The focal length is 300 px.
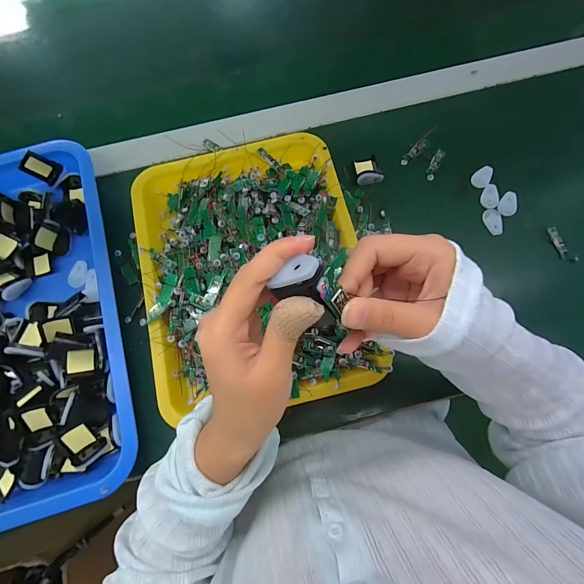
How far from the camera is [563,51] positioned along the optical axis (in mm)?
455

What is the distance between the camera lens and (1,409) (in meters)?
0.33

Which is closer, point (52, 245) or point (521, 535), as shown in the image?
point (521, 535)

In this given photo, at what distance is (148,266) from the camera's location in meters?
0.36

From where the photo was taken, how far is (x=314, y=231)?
1.158 feet

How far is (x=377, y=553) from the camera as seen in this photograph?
0.644 ft

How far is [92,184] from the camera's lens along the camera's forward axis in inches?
15.06

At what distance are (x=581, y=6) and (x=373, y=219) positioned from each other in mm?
1216

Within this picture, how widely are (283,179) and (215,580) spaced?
1.321 ft

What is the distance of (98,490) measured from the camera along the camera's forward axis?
0.30 meters

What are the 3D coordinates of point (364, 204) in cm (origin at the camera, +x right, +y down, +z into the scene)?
(9.7, -11.8, 40.5)

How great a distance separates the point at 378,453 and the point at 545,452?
5.17 inches

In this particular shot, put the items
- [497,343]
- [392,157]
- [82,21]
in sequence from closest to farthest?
[497,343]
[392,157]
[82,21]

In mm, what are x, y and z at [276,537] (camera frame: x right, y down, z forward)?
(-12, 190, 232)

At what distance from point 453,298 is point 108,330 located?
34.5 centimetres

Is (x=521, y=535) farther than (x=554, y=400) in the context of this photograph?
No

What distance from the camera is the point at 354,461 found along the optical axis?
0.948 ft

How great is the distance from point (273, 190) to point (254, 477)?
1.015 ft

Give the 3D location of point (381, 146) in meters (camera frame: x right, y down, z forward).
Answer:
(0.128, -0.209, 0.430)

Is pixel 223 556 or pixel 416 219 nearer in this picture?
pixel 223 556

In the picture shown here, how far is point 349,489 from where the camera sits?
0.820 feet

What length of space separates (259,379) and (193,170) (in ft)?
1.09

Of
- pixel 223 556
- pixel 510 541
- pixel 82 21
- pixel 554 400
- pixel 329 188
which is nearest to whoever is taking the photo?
pixel 510 541
